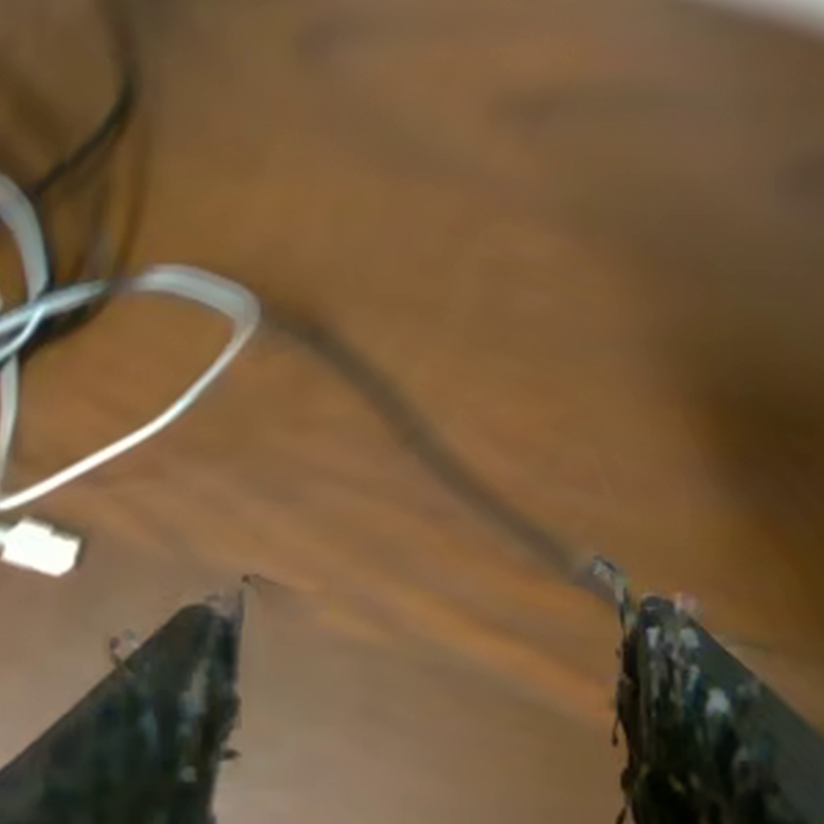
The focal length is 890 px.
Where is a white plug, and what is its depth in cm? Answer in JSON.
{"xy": [42, 550], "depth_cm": 34.7}
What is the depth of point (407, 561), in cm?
34.2
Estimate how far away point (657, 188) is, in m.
0.39
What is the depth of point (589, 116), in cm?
40.0
